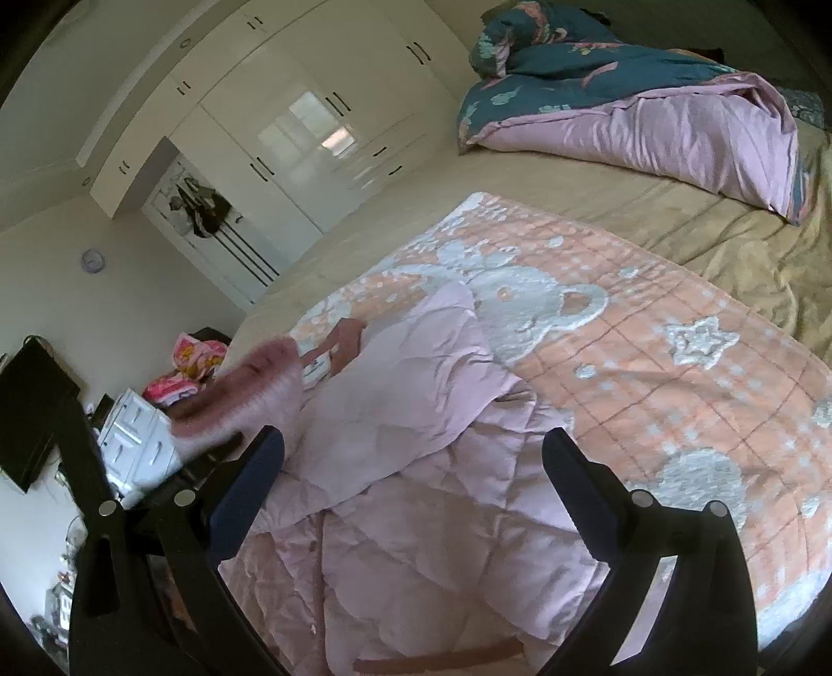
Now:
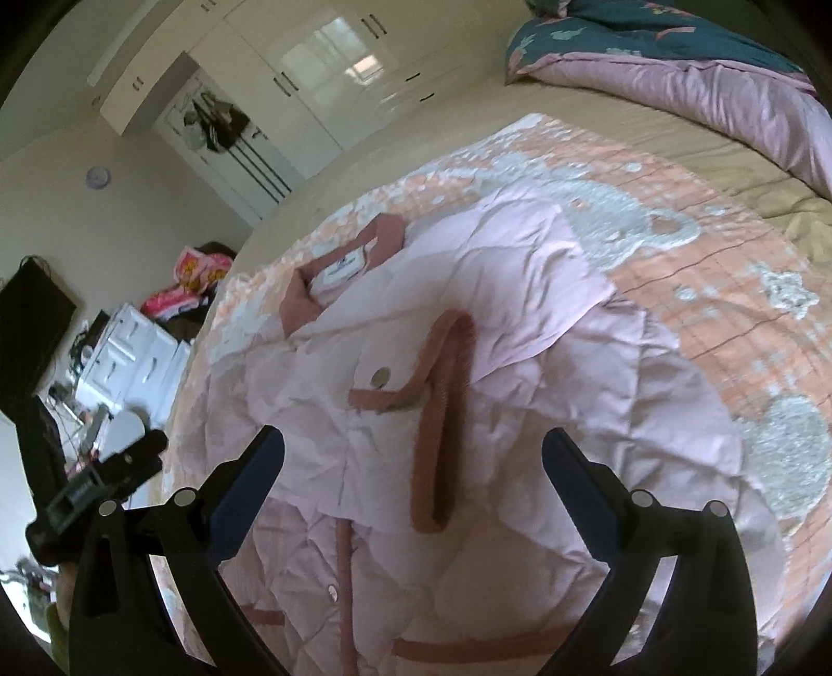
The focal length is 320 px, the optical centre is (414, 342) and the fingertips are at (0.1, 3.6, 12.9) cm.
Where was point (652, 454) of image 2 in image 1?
[521, 523]
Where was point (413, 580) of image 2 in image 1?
[365, 616]
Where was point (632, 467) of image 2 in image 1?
[504, 533]
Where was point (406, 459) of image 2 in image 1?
[354, 531]
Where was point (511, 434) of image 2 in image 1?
[426, 510]
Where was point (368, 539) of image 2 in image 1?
[335, 589]
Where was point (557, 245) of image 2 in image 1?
[462, 352]
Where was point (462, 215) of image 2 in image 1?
[399, 325]
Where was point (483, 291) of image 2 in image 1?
[405, 398]
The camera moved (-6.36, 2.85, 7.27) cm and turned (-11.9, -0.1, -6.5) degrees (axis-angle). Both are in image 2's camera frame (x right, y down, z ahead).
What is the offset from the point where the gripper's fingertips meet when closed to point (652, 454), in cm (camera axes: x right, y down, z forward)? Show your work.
Same point in image 1: (521, 523)
Lens distortion: too large to triangulate
Depth ≈ 12.3 cm
Right of the camera ≈ 12.3 cm
Down from the camera ≈ 5.8 cm
From the fingertips = (right, down, depth) − fingertips = (12.3, 5.8, 12.3) − (0.1, 3.6, 12.9) = (12.2, 2.2, -0.6) cm
If I closed now, would that point be between the fingertips? no
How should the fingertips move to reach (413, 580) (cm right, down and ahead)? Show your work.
Same point in image 1: (365, 616)
Lens distortion: too large to triangulate
Depth ≈ 15.9 cm
Right of the camera ≈ 0.0 cm
Down from the camera ≈ 14.9 cm
From the fingertips = (right, down, depth) − fingertips = (0.0, 14.9, 15.9) − (0.1, 3.6, 12.9) = (-0.1, 11.3, 3.0) cm
If I closed now, would that point be between the fingertips? no
